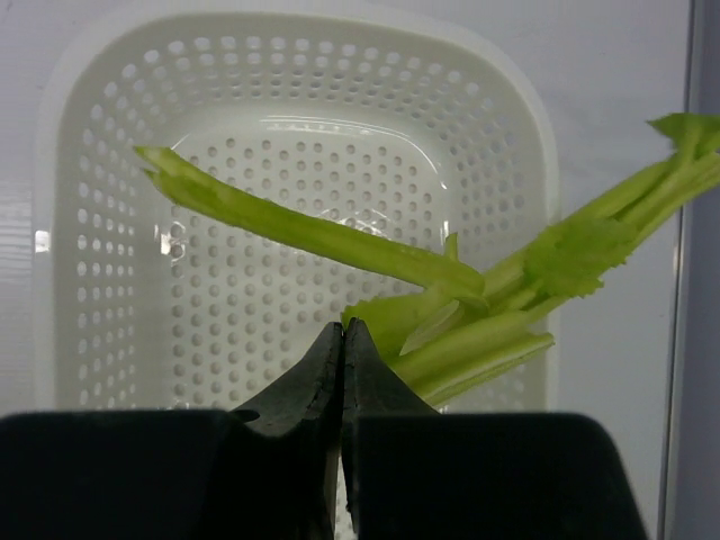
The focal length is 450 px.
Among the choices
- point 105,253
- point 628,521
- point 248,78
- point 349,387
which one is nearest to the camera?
point 628,521

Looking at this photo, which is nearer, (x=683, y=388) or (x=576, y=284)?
(x=576, y=284)

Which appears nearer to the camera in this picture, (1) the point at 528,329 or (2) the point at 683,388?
(1) the point at 528,329

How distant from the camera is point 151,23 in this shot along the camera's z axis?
0.589ft

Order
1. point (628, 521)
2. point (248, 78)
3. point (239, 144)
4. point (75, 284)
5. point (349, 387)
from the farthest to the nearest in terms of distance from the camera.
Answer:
point (239, 144) > point (248, 78) > point (75, 284) > point (349, 387) > point (628, 521)

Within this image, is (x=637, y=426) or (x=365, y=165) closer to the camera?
(x=365, y=165)

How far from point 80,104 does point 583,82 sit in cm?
32.8

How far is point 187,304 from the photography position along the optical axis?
0.859 ft

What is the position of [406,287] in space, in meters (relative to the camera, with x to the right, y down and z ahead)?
(0.029, 0.009, 0.294)

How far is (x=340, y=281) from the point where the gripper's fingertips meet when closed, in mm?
138

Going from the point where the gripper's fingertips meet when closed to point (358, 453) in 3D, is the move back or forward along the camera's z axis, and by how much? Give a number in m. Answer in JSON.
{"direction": "back", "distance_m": 0.117}

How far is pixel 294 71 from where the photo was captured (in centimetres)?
23.5

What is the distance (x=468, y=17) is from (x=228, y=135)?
0.186m

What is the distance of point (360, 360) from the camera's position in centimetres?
10.5

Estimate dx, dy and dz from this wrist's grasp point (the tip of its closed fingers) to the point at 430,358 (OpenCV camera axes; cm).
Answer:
(3.5, 1.9, 4.8)

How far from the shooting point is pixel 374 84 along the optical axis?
25.1 centimetres

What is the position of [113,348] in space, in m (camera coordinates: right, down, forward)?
(-0.124, 0.037, 0.220)

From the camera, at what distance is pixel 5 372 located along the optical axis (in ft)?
0.794

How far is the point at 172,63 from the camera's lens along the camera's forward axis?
206 mm

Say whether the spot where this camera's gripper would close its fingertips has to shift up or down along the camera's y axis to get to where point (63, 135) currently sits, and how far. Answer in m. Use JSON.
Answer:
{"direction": "up", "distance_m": 0.074}

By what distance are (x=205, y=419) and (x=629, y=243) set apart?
0.753 ft

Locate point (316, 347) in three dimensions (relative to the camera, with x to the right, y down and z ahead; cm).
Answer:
(-1.2, 1.9, 11.6)

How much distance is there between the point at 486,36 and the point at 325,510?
329 millimetres

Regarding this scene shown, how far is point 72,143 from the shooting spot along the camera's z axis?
17.9 centimetres

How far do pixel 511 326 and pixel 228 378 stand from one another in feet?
0.550

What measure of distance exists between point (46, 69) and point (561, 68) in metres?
0.335

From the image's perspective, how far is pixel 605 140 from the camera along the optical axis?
33.9 cm
